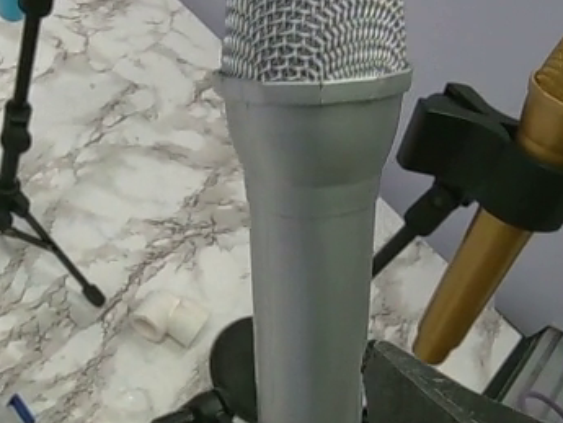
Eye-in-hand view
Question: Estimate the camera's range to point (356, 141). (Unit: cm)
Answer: Roughly 15.5 centimetres from the viewpoint.

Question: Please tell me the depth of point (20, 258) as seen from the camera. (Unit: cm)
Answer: 54.7 centimetres.

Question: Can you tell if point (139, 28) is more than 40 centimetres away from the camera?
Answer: Yes

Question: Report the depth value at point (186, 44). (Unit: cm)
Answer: It's 84.1 centimetres away.

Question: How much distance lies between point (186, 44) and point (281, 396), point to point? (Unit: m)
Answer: approx 0.718 metres

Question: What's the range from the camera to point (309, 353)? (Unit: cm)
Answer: Point (309, 353) sits about 17.9 centimetres away.

